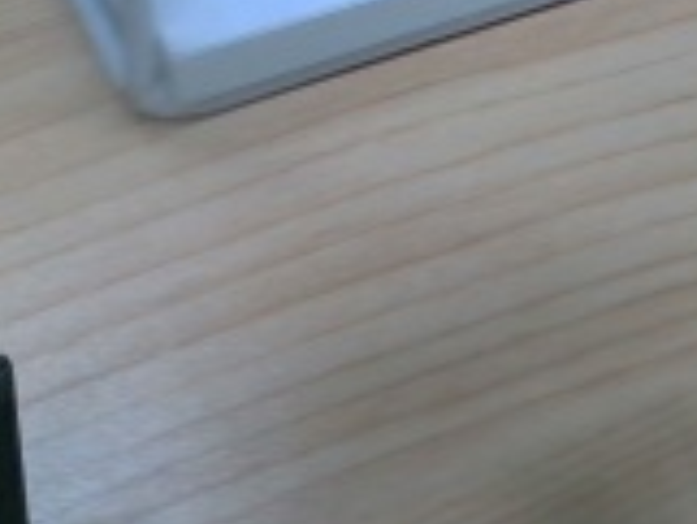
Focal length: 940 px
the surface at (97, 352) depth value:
4.8 in
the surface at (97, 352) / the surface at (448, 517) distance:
2.0 in
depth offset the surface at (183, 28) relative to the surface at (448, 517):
0.8 in
